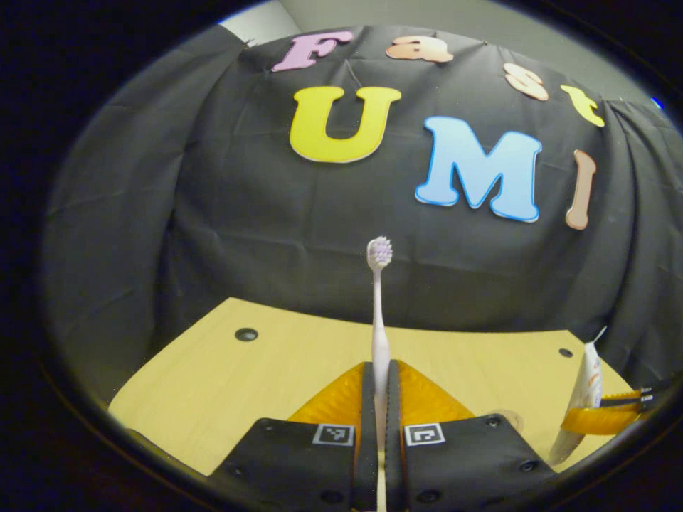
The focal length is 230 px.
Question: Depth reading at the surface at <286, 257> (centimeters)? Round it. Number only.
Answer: 65

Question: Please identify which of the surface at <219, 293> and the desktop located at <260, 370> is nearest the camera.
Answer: desktop located at <260, 370>

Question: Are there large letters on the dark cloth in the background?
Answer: Yes, there are large letters on the dark cloth.

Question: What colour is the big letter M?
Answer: The big letter M is light blue.

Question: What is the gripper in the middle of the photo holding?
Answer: It is holding a toothbrush upright between its jaws.

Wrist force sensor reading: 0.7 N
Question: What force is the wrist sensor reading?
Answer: 0.7 N

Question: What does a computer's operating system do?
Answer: It manages the computer's hardware and lets other programs run on it.

